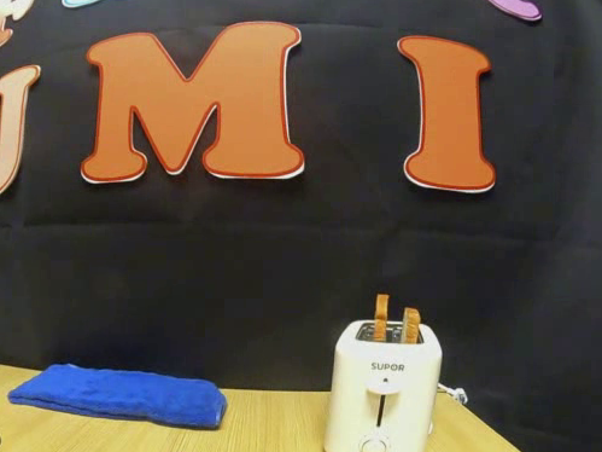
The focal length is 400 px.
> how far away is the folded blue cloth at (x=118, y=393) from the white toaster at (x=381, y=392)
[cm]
43.6
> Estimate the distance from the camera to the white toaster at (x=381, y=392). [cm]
36.0
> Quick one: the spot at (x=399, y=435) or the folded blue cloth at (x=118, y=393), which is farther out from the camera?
folded blue cloth at (x=118, y=393)
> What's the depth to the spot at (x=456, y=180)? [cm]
57.2
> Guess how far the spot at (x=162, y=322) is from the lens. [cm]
62.0
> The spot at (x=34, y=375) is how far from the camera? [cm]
58.9
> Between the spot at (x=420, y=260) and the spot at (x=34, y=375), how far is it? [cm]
77.9
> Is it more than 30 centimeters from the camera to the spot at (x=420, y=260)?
Yep.
